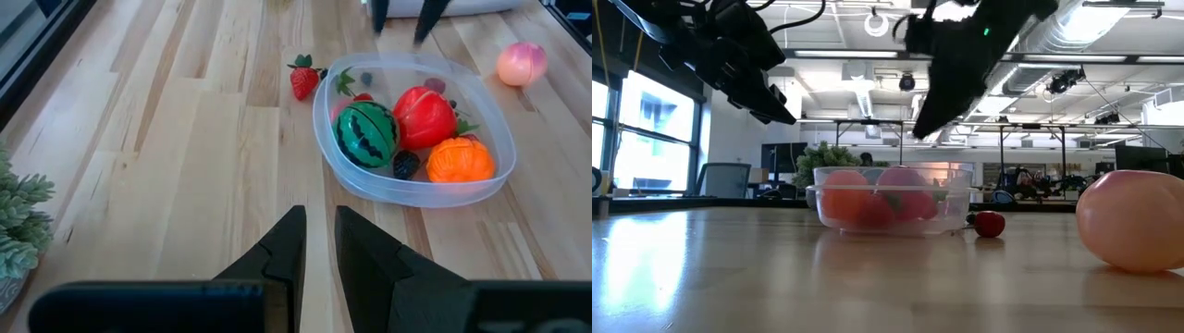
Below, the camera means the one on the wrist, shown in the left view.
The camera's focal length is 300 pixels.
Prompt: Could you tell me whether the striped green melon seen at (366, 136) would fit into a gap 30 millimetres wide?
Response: No

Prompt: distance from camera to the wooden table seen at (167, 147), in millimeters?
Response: 295

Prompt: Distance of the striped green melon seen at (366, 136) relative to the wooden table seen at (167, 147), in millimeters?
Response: 193

